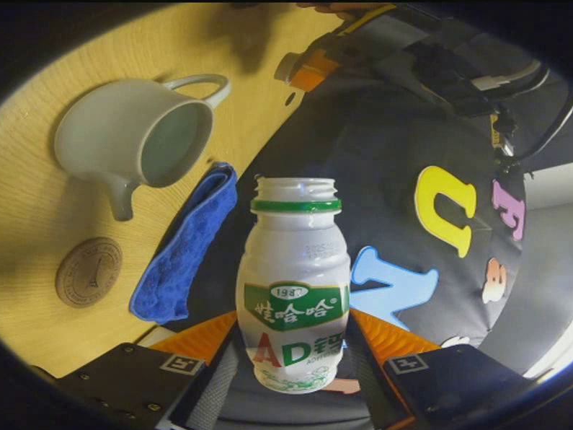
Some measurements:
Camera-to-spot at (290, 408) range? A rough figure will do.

40 cm

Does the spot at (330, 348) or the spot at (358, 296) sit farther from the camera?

the spot at (358, 296)

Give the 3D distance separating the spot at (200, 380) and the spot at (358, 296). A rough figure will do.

61 cm

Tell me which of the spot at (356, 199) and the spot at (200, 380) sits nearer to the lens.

the spot at (200, 380)

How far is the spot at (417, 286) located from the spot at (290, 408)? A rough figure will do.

53 cm

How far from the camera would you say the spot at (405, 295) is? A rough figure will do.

59 cm

